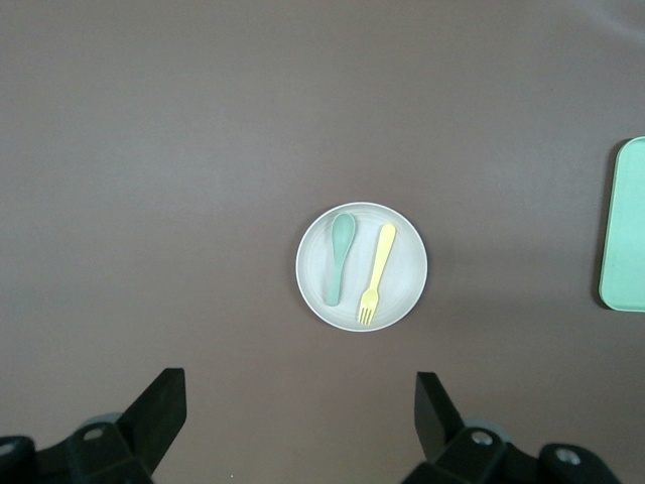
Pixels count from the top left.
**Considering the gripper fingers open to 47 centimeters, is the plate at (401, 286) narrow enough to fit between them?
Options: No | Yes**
Yes

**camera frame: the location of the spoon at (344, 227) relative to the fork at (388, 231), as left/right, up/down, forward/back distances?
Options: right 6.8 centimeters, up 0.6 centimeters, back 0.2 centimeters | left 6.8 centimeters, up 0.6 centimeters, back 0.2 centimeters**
left 6.8 centimeters, up 0.6 centimeters, back 0.2 centimeters

